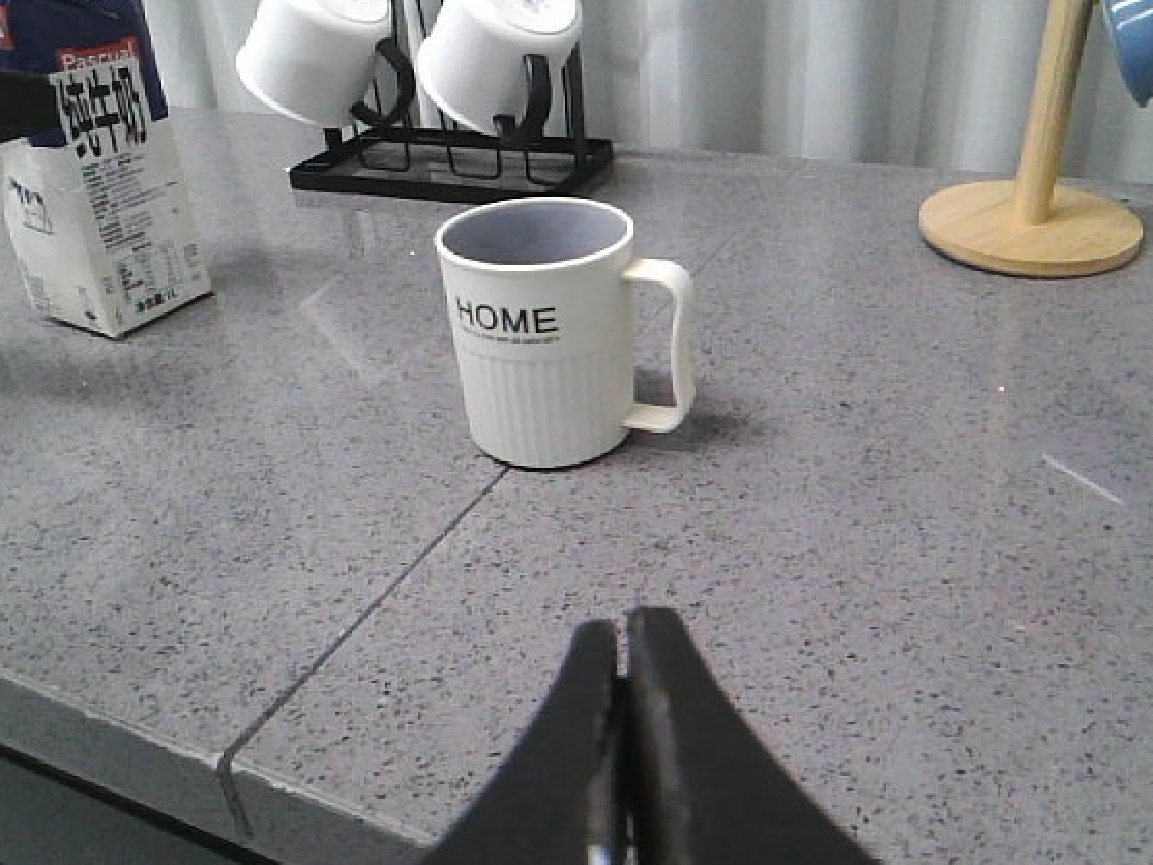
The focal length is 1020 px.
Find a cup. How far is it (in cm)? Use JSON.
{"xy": [541, 272], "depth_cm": 39.1}
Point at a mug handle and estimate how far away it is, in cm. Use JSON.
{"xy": [661, 272], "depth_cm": 41.0}
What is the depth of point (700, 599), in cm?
36.7
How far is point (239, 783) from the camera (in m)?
0.316
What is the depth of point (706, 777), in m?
0.079
